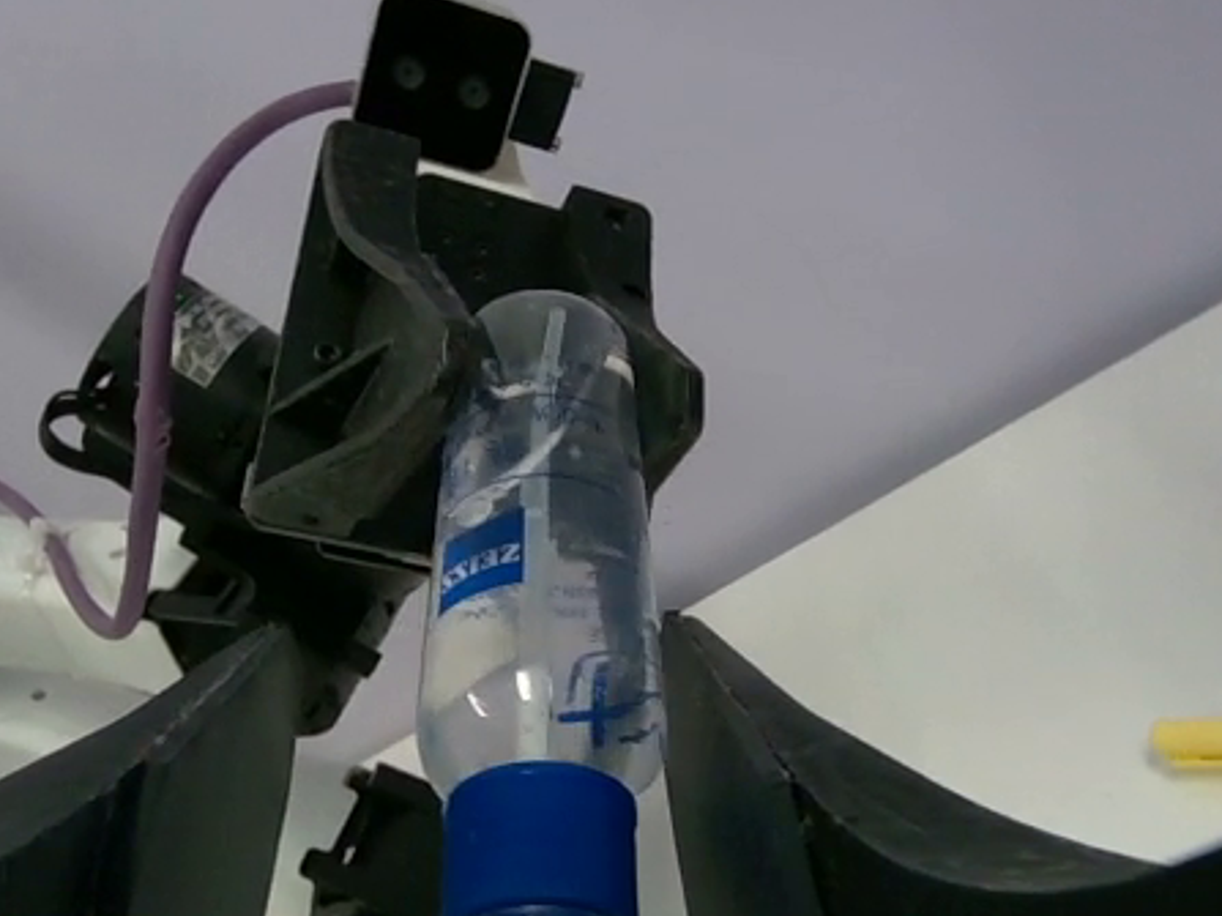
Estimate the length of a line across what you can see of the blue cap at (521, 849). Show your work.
Physical span ≈ 2.2 cm
Edge pixels: (444, 847), (632, 853)
Span in the image = sqrt((632 - 444)^2 + (853 - 847)^2) = 188 px
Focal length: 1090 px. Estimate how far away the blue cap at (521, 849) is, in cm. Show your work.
Distance from the camera = focal length * physical span / span in the image = 1090 * 2.2 / 188 = 12.8 cm
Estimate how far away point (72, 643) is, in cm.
40.8
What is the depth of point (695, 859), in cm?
12.0
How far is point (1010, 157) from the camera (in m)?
0.615
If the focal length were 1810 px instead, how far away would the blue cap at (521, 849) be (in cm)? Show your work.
Distance from the camera = focal length * physical span / span in the image = 1810 * 2.2 / 188 = 21.2 cm
